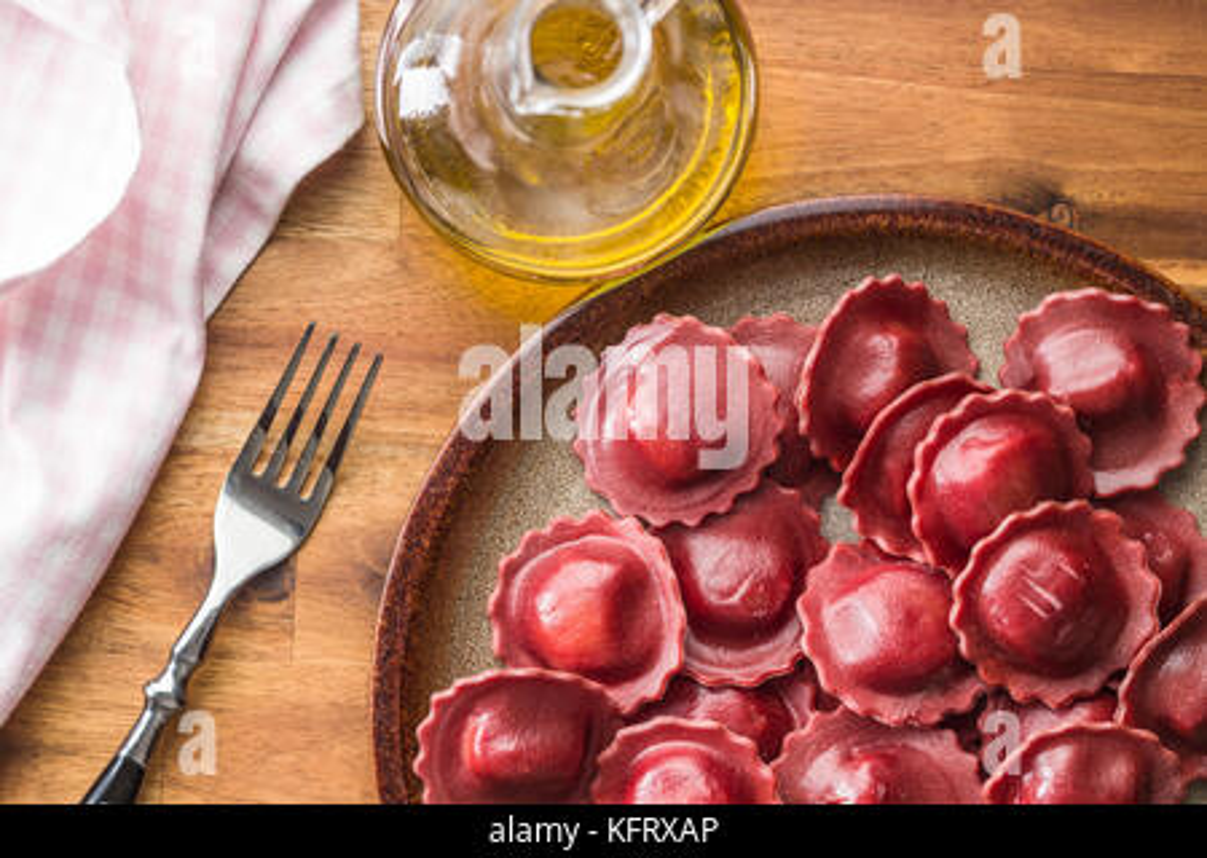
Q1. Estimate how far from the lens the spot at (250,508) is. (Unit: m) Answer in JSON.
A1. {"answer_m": 0.485}

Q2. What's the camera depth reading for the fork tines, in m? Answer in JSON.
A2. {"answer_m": 0.486}

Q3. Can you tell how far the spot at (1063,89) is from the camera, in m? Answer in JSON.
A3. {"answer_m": 0.502}

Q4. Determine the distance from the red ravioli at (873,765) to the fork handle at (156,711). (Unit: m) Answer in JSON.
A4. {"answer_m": 0.183}

